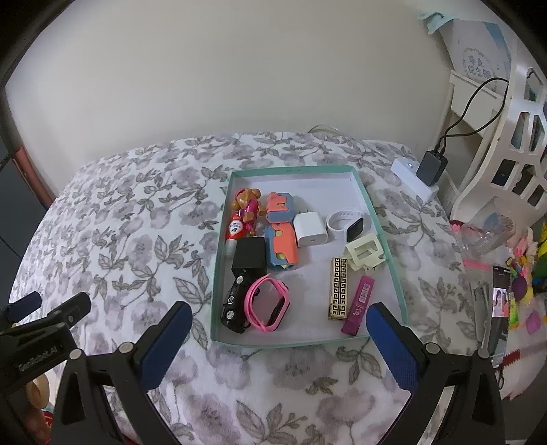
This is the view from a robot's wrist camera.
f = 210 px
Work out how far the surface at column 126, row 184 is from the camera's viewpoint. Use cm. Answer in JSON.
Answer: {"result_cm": 43.9}
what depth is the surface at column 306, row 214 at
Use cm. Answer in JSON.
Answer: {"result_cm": 30.0}
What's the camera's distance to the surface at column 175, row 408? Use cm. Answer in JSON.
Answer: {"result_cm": 17.5}
